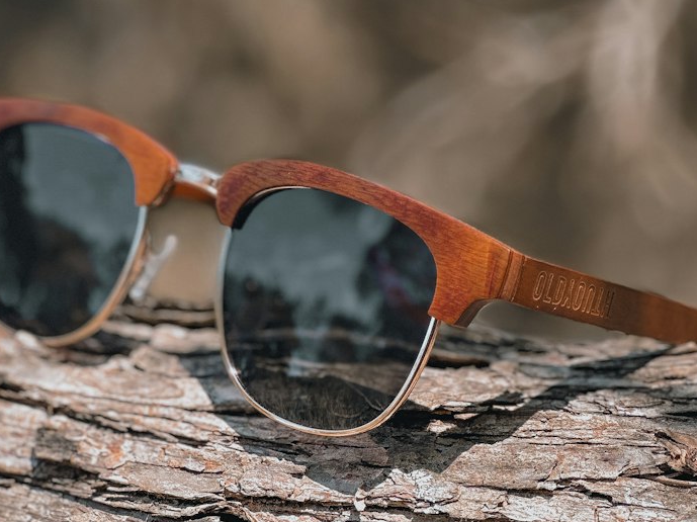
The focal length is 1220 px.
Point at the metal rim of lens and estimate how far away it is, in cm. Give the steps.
Location: (281, 418)
Opposite edges: (216, 291), (395, 413)
Size in the image = √((395 − 216)² + (413 − 291)²) = 217 px
Actual size ≈ 3.6 cm
Distance from the camera = focal length × actual size ÷ size in the image = 1220 × 3.6 ÷ 217 = 20.2 cm
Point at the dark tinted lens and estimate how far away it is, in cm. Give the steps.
Location: (325, 307)
Opposite edges: (309, 190), (341, 428)
Size in the image = √((341 − 309)² + (428 − 190)²) = 240 px
Actual size ≈ 4.4 cm
Distance from the camera = focal length × actual size ÷ size in the image = 1220 × 4.4 ÷ 240 = 22.4 cm
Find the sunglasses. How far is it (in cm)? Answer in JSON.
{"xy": [279, 260], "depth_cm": 23.2}
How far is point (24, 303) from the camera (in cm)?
25.2
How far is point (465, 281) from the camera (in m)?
0.203
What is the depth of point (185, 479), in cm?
20.1
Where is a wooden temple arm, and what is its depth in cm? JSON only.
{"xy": [620, 305], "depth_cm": 21.4}
